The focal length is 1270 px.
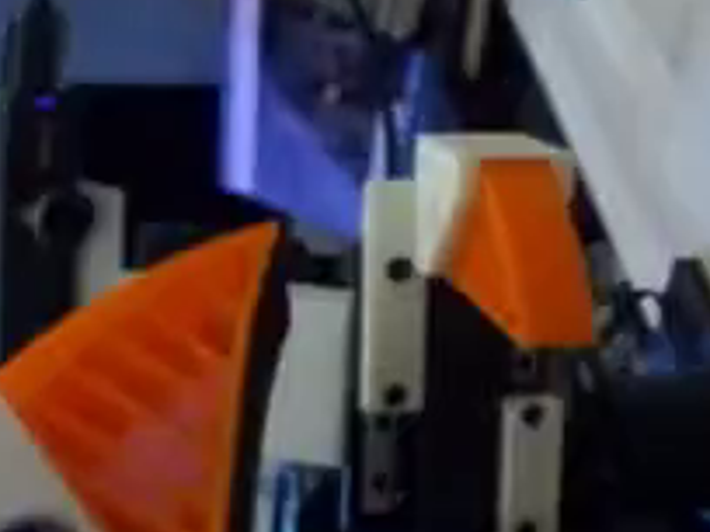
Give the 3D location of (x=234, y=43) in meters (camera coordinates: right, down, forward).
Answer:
(-0.112, -0.215, 1.246)

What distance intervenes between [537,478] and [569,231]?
12.2 cm

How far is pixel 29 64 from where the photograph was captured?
0.428m

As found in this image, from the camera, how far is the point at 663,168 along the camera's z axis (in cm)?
67.0

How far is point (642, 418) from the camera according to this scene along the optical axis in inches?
20.97

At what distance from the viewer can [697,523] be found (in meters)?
0.601

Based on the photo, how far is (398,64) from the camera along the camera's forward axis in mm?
1189

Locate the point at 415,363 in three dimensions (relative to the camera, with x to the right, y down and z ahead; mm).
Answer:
(19, 30, 395)

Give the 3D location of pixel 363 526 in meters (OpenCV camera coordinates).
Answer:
(0.004, 0.086, 0.427)

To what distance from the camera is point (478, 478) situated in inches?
16.13

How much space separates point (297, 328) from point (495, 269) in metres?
0.117

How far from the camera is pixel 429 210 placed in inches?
14.51

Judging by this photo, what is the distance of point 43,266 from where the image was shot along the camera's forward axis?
435 millimetres

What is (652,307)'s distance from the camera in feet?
2.159

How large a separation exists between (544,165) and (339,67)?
90.4 cm
